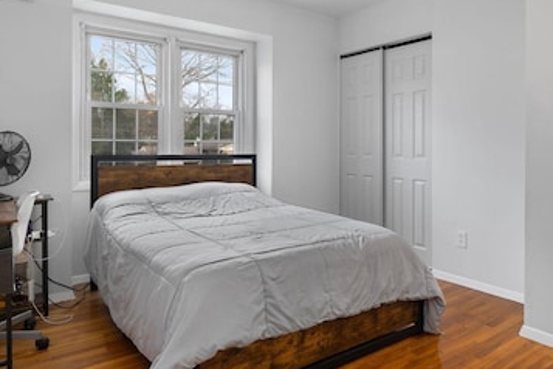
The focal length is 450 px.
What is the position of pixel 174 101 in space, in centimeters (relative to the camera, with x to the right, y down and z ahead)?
(-94, -79, 429)

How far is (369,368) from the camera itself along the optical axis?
2374mm

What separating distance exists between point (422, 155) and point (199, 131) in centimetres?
217

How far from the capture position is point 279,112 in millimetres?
4526

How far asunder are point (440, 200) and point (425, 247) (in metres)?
0.52

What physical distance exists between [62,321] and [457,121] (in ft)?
10.6

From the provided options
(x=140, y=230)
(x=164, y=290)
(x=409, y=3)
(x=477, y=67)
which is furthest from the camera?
(x=409, y=3)

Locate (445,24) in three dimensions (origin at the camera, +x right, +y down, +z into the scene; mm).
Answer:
(1441, -1363, 3581)

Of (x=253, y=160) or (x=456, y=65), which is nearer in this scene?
(x=456, y=65)

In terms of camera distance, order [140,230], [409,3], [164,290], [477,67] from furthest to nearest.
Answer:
1. [409,3]
2. [477,67]
3. [140,230]
4. [164,290]

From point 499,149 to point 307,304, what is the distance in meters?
2.04

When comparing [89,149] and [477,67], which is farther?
[89,149]

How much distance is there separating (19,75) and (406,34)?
3.15 metres

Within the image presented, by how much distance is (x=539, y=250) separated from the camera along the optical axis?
2504mm

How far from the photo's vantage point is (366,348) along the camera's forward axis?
8.20ft

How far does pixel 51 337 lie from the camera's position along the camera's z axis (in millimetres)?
2919

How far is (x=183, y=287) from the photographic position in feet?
6.50

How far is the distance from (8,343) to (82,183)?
1766 mm

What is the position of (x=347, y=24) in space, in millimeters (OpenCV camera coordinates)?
(791, -1755, 4712)

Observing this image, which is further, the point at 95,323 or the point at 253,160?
the point at 253,160

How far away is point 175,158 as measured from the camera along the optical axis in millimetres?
4122

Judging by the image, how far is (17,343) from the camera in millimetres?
2869

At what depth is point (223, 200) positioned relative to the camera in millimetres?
3662
